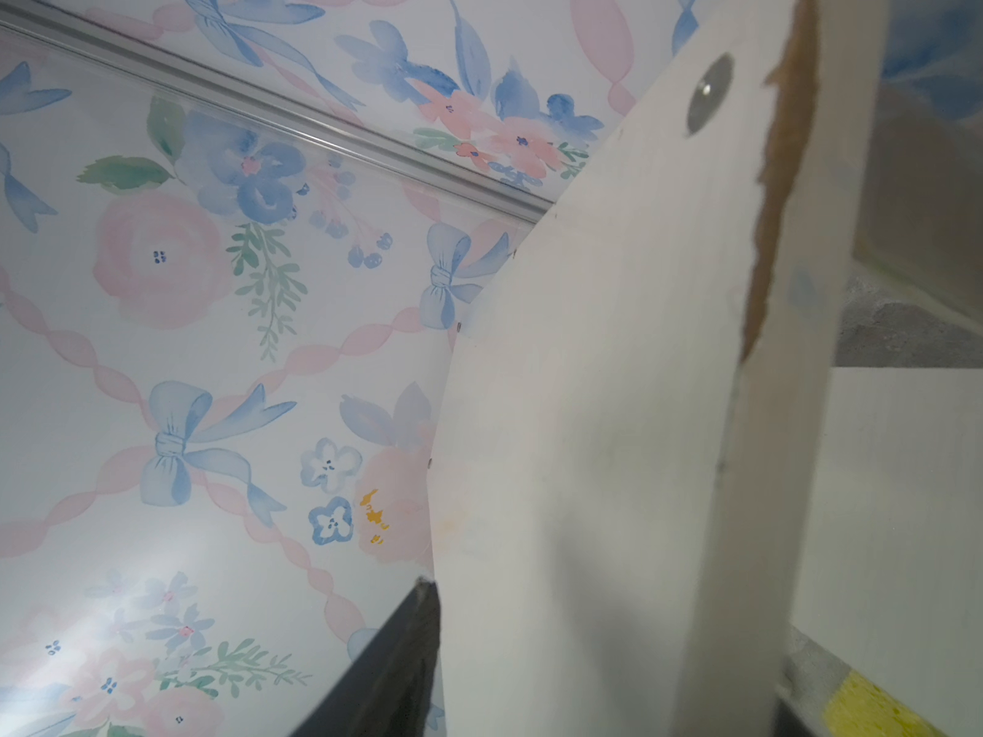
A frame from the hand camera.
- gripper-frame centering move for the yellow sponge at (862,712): 24 cm to the right, 27 cm down
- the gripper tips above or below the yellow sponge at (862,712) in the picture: above
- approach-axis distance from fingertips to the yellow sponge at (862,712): 11 cm
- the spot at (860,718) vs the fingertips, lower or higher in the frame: lower
